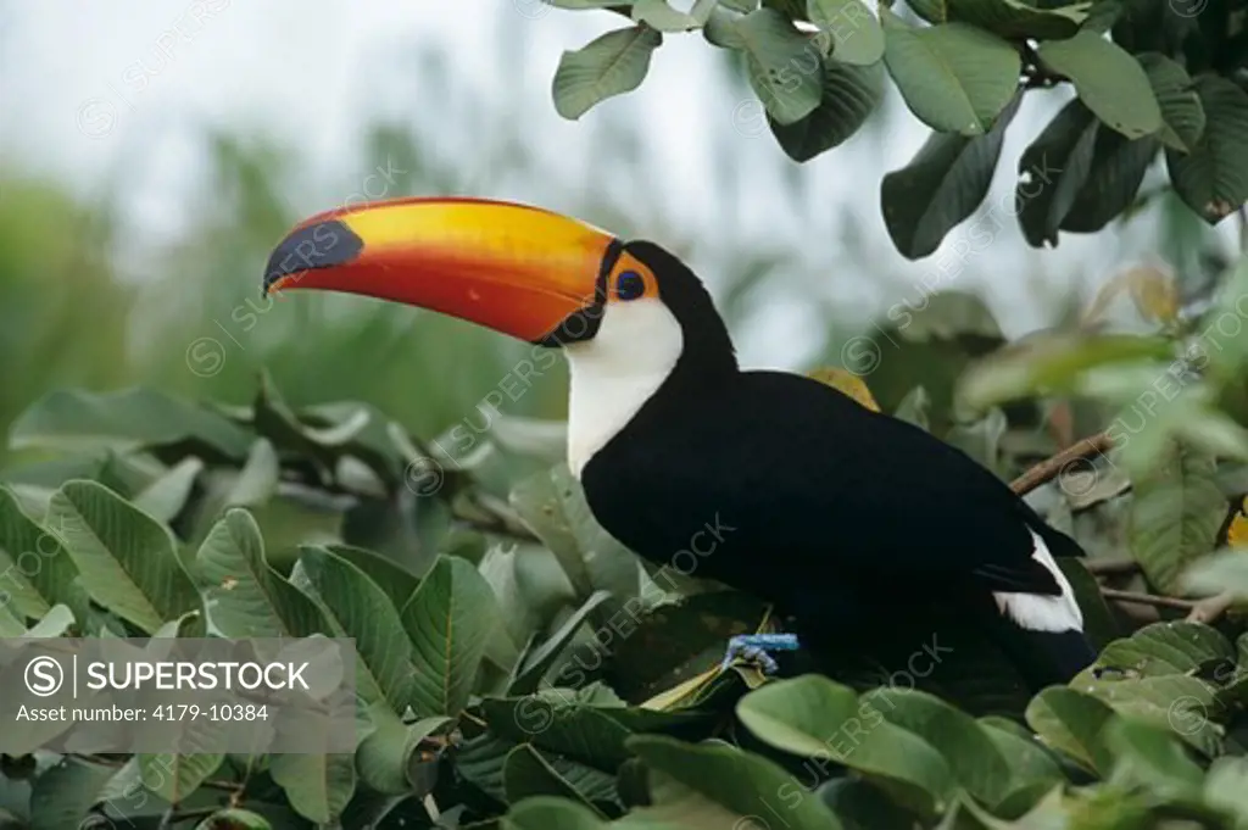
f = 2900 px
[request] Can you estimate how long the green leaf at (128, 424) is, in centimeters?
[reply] 14.2
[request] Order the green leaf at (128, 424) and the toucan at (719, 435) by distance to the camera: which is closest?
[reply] toucan
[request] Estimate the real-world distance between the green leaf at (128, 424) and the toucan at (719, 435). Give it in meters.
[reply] 0.438
